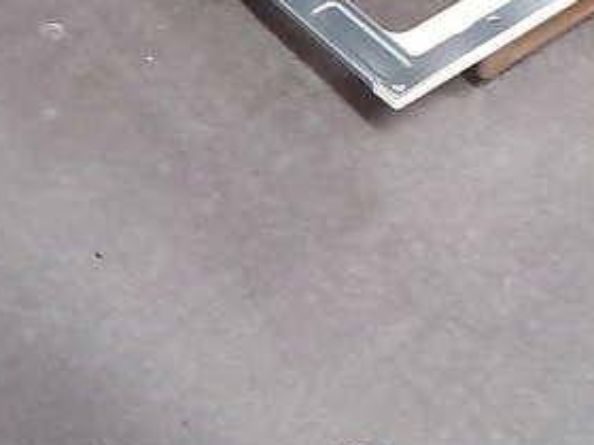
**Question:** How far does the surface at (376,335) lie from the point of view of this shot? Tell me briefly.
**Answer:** Looks like 48.7 cm.

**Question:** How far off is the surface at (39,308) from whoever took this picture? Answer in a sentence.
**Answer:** The camera is 50.1 cm from the surface at (39,308).

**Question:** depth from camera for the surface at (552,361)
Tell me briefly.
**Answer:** 47.5 cm from the camera.

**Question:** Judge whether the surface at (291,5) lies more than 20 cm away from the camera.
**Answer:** Yes

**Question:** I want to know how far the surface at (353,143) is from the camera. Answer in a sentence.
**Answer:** That's 56.0 cm.

